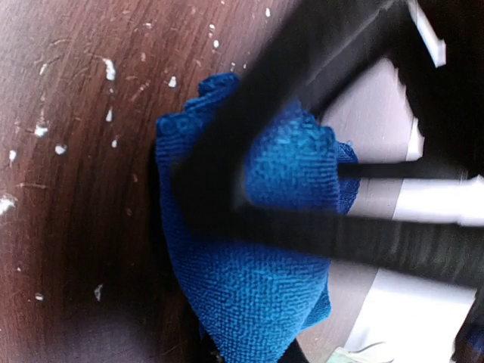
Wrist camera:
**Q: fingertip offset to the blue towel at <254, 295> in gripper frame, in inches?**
0.0 in to the right, 1.5 in up, 0.9 in back

